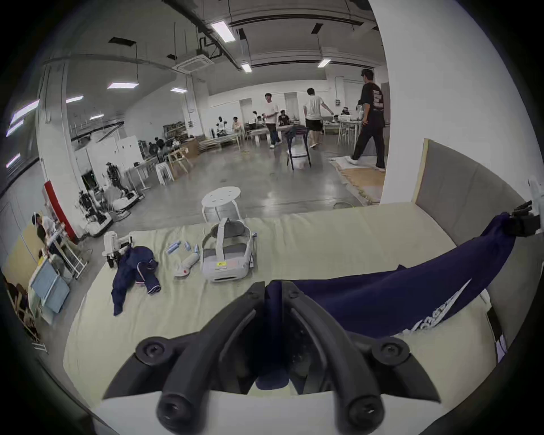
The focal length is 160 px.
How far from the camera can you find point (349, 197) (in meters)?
1.77

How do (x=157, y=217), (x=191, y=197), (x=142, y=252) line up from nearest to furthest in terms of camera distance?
1. (x=142, y=252)
2. (x=157, y=217)
3. (x=191, y=197)

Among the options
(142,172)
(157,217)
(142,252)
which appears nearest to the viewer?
(142,252)

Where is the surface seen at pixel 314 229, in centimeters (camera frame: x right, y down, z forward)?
(17.9, 5.0, 66.7)

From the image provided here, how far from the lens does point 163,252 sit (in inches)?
26.11

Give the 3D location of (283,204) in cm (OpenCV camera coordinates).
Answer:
(13.1, -16.4, 186.6)

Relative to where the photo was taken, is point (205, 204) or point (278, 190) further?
point (278, 190)

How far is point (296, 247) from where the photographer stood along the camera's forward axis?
1.966ft

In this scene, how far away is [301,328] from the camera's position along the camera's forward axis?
6.7 cm

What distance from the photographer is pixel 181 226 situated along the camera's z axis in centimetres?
83.2

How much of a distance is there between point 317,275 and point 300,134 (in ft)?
8.21

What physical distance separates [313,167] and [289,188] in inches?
37.42

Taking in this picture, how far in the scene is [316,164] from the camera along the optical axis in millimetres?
2869

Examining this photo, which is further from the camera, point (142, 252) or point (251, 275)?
point (142, 252)

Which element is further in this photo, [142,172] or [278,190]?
[142,172]

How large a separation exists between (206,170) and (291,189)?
8.160 feet

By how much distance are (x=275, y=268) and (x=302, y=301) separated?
46.4cm

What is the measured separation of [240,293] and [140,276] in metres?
0.45

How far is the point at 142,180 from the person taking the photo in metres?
3.55

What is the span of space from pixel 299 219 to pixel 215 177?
2.82m

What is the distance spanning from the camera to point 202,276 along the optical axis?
0.53 metres

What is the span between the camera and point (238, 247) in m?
0.54

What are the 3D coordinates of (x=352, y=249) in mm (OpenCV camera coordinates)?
(299, 115, 544)
